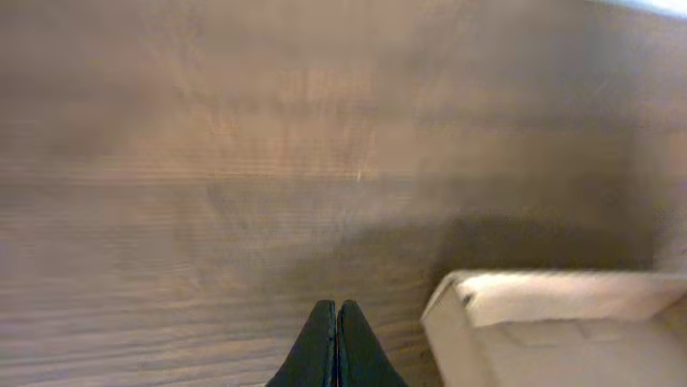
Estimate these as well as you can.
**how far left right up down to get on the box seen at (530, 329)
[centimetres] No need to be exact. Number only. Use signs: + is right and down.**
[+11, +9]

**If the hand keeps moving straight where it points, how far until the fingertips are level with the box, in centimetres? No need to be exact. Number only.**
8

